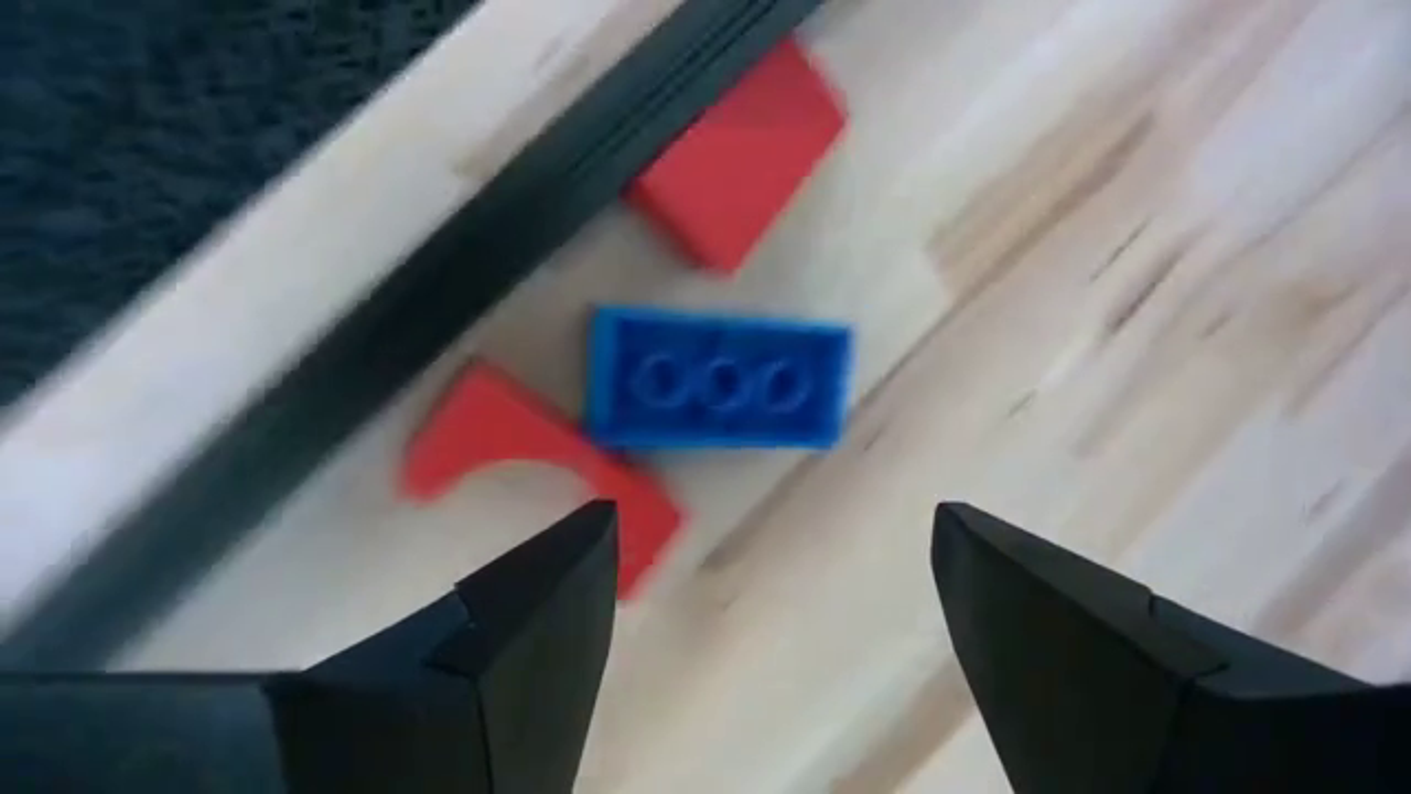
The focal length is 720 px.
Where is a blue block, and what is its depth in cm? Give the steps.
Location: (719, 380)
Edges: (584, 375), (846, 391)
Apparent size = √((846 - 584)² + (391 - 375)²) = 262 px
Real size ≈ 6.8 cm
Distance from the camera = focal length × real size / apparent size = 720 × 6.8 / 262 = 18.7 cm
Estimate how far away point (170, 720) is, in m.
0.036
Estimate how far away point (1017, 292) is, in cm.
22.8
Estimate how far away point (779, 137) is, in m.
0.171
